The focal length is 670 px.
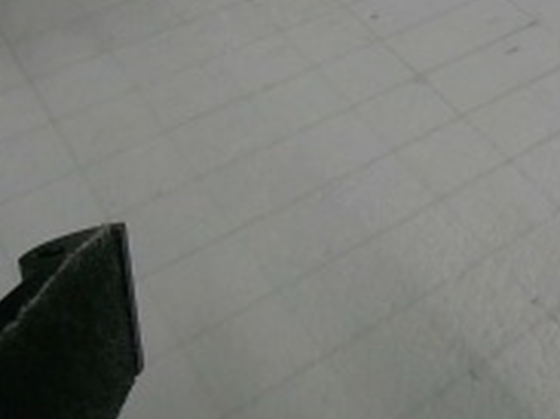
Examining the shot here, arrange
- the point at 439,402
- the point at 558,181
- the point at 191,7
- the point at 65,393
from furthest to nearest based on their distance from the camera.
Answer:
the point at 191,7, the point at 558,181, the point at 439,402, the point at 65,393

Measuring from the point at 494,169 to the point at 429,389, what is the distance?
65mm

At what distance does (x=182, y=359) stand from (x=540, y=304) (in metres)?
0.080

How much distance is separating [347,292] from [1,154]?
0.325 ft

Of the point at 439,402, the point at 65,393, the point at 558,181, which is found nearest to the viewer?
the point at 65,393

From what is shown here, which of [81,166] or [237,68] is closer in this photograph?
[81,166]

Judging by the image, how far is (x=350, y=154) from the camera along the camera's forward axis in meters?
0.176

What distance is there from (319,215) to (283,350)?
3.7 cm

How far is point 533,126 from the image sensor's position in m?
0.179

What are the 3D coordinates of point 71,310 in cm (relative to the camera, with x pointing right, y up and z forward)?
(-2.4, -1.2, 8.0)

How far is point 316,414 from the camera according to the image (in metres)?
0.133

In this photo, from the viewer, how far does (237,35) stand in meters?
0.208

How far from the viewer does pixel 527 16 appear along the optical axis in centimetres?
20.8

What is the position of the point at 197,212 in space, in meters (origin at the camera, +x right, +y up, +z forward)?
(-0.020, -0.001, 0.167)

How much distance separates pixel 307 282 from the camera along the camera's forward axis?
0.153 m

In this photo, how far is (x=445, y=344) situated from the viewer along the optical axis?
0.463 feet

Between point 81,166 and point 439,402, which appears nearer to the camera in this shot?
point 439,402

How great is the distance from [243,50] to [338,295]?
90 millimetres

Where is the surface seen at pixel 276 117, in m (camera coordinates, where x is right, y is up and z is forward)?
(0.000, 0.025, 0.186)

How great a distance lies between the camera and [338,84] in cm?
19.3

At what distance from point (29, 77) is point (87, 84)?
0.057 ft

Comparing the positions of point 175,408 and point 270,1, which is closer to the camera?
point 175,408

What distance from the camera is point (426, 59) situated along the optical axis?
198 millimetres
